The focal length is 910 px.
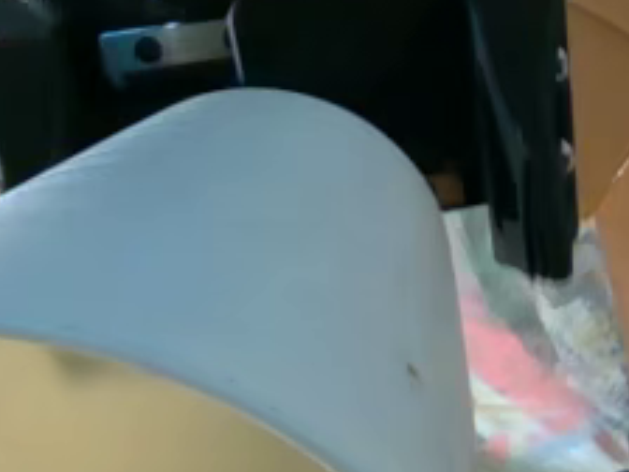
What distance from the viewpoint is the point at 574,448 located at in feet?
3.914

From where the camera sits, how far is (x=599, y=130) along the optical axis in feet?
3.090

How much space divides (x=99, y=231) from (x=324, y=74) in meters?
0.127

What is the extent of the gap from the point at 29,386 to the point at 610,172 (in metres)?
0.927

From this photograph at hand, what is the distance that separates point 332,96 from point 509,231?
0.187 ft

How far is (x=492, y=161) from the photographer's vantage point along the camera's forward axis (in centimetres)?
17.1

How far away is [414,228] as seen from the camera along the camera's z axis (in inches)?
4.64

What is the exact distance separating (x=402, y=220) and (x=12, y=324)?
0.060m

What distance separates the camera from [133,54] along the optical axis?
0.698ft

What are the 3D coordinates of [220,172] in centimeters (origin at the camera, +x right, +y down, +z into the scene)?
(-0.9, -0.7, 10.0)

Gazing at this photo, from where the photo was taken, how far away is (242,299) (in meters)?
0.076

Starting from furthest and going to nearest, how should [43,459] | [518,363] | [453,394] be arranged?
1. [518,363]
2. [43,459]
3. [453,394]

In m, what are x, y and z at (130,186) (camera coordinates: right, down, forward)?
(-0.017, -0.005, 0.093)

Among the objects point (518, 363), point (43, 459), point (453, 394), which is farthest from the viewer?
point (518, 363)

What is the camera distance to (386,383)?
78mm

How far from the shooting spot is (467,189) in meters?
0.214

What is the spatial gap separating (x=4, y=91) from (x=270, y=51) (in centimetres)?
5.3

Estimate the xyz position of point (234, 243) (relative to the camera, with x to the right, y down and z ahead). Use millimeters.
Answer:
(-7, 1, 85)

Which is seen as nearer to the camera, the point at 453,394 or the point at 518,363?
the point at 453,394

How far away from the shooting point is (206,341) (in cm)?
6.9
